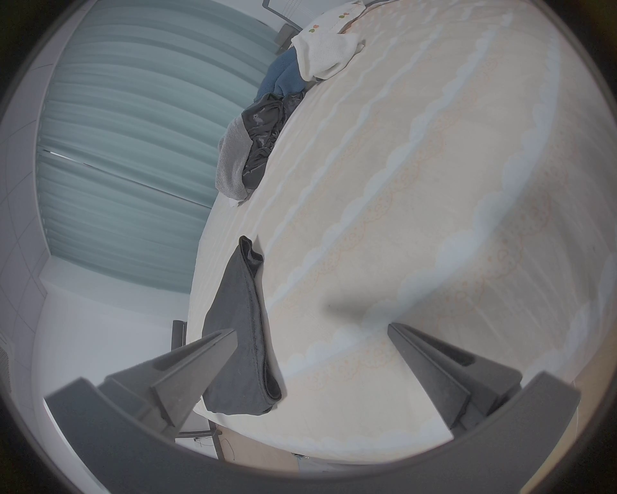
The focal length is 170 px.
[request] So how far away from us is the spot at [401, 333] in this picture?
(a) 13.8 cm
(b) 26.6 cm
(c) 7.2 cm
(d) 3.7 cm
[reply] (c) 7.2 cm
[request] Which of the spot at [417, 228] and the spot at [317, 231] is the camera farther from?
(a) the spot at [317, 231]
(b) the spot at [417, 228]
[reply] (a) the spot at [317, 231]
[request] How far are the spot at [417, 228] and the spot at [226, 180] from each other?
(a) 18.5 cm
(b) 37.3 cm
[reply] (b) 37.3 cm
